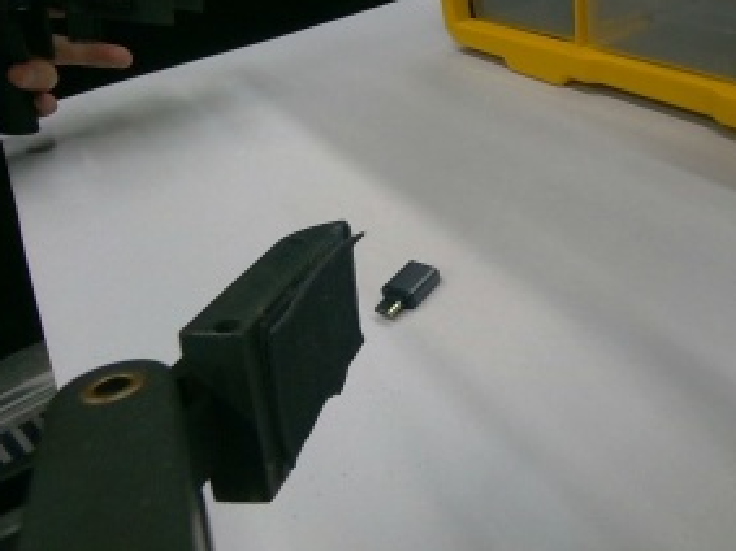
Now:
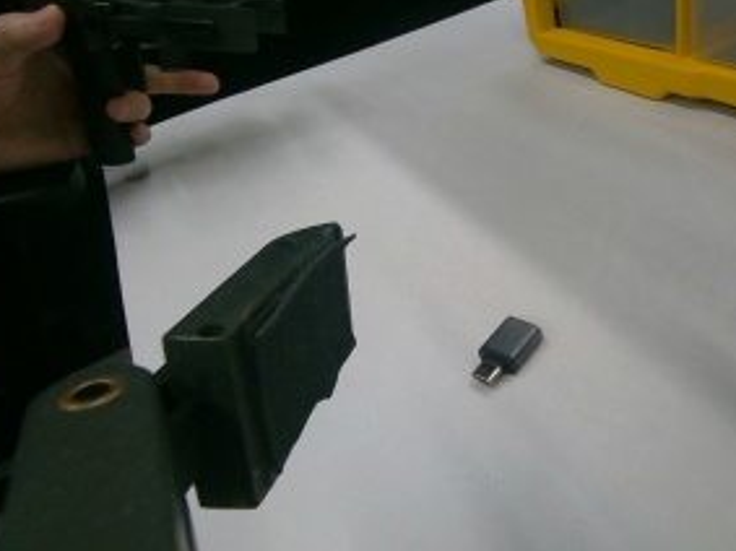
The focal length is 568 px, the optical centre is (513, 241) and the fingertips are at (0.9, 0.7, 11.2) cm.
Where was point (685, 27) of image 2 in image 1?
[582, 19]
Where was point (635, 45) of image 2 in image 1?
[538, 34]
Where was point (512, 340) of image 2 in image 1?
[412, 279]
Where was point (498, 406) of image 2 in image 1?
[400, 338]
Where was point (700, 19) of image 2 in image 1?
[596, 13]
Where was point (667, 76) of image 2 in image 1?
[567, 63]
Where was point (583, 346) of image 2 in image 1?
[482, 290]
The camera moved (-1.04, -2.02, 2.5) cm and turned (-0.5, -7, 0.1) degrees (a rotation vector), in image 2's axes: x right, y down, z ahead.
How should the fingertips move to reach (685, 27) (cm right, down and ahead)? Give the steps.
Match in image 1: (582, 19)
Lens distortion: small
With the camera's turn undone = (582, 19) rotated by (0.5, 7, -0.1) degrees = (654, 8)
Disparity in x = 654 - 685 = -31 px
Pixels from centre = 654 - 513 = 141 px
Depth = (focal length · move right - pixels from centre · move ahead) / disparity = (568 · (-1.04) - 141 · 2.5) / (-31) = (-590.72 - 352.5) / (-31) = -943.22 / (-31) = 30.4 cm
Right of the camera = (x - centre x) · depth / focal length = (685 - 513) · 30.4 / 568 = 9.2 cm
Down from the camera = (y - centre y) · depth / focal length = (27 - 241) · 30.4 / 568 = -11.5 cm
Offset = (right, down, depth) - fingertips = (9.2, -11.5, 30.4) - (0.9, 0.7, 11.2) = (8.3, -12.2, 19.2) cm
Is that point where the fingertips would close? no
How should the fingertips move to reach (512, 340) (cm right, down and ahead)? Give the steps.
Match in image 1: (412, 279)
Lens distortion: small
With the camera's turn undone = (412, 279) rotated by (0.5, 7, -0.1) degrees = (483, 274)
Disparity in y = 274 - 340 = -66 px
Pixels from centre = 274 - 241 = 33 px
Depth = (focal length · move down - pixels from centre · move ahead) / disparity = (568 · (-2.02) - 33 · 2.5) / (-66) = (-1147.36 - 82.5) / (-66) = -1229.86 / (-66) = 18.6 cm
Right of the camera = (x - centre x) · depth / focal length = (512 - 513) · 18.6 / 568 = 0.0 cm
Down from the camera = (y - centre y) · depth / focal length = (340 - 241) · 18.6 / 568 = 3.2 cm
Offset = (right, down, depth) - fingertips = (0.0, 3.2, 18.6) - (0.9, 0.7, 11.2) = (-0.9, 2.5, 7.4) cm
Is that point where the fingertips would close? no
